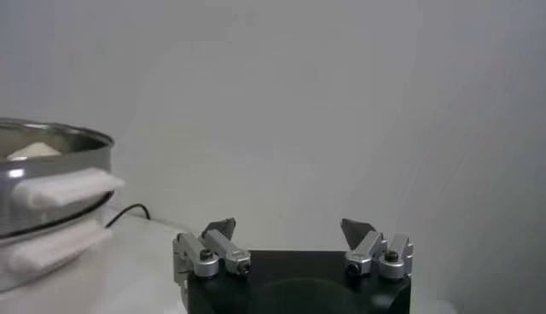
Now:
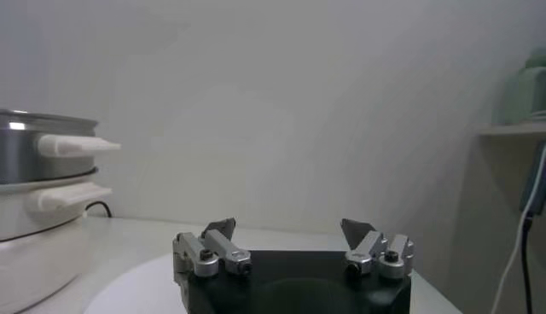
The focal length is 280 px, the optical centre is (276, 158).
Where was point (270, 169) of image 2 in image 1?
[316, 191]
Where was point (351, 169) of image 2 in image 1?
[420, 204]
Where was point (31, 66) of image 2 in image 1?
[85, 60]
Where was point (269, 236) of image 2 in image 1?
hidden
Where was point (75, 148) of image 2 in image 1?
[52, 201]
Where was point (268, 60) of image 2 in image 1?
[326, 59]
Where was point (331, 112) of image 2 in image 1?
[402, 130]
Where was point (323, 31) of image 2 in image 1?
[404, 23]
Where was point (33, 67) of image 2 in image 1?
[87, 62]
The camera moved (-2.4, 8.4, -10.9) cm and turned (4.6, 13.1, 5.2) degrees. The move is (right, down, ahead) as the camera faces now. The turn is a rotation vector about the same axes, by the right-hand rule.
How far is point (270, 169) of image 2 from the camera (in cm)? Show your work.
Match in image 1: (316, 191)
Lens distortion: small
Corrected for the turn = (316, 191) rotated by (-4.6, -13.1, -5.2) degrees = (256, 213)
Disparity in y = 213 − 169 = 44 px
Pixels from centre = 213 − 158 = 55 px
Depth = (focal length × move down − pixels from centre × move ahead) ÷ disparity = (280 × 8.4 − 55 × (-10.9)) ÷ 44 = (2352 − (-599.5)) ÷ 44 = 2951.5 ÷ 44 = 67.1 cm
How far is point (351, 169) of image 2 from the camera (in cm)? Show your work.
Match in image 1: (420, 204)
Lens distortion: small
Corrected for the turn = (420, 204) rotated by (-4.6, -13.1, -5.2) degrees = (352, 213)
Disparity in y = 213 − 169 = 44 px
Pixels from centre = 213 − 158 = 55 px
Depth = (focal length × move down − pixels from centre × move ahead) ÷ disparity = (280 × 8.4 − 55 × (-10.9)) ÷ 44 = (2352 − (-599.5)) ÷ 44 = 2951.5 ÷ 44 = 67.1 cm
